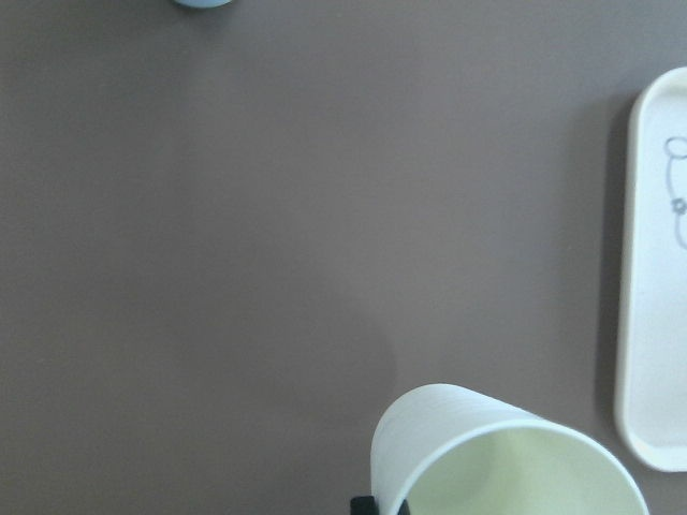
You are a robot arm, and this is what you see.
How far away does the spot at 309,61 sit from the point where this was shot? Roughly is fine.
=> 27 cm.
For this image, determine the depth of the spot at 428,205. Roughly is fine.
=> 28 cm.
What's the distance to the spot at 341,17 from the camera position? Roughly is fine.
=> 27 cm.
